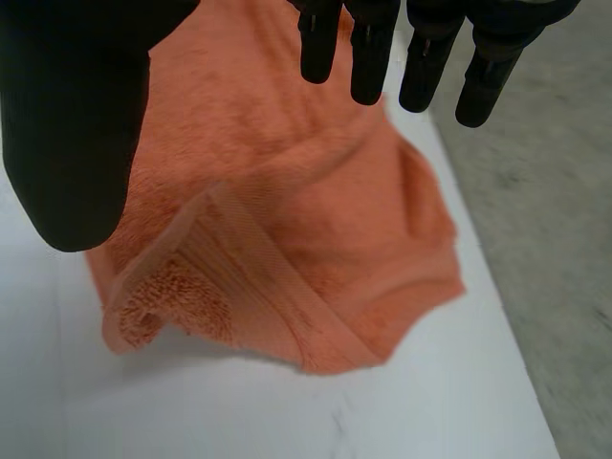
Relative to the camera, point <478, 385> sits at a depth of 15.7 inches.
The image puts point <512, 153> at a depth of 21.0 inches.
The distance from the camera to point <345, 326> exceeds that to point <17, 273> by 4.6 inches.
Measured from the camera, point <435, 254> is 15.2 inches away.
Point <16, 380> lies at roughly 5.8 inches from the camera.
